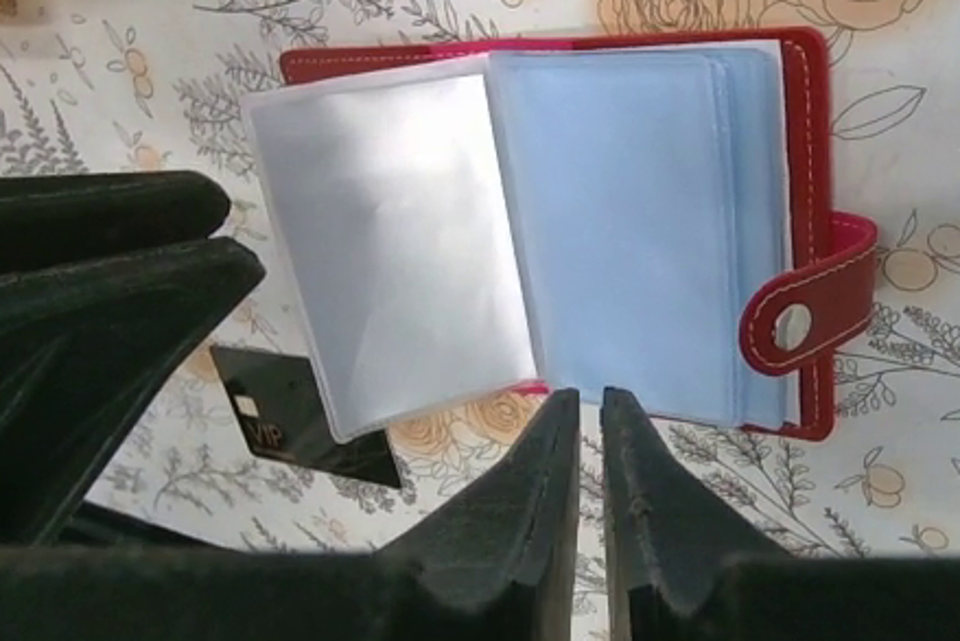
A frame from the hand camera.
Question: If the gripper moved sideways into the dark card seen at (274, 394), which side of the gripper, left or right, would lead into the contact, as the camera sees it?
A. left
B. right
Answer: A. left

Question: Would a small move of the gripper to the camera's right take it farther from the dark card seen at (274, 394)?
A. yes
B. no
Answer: A. yes

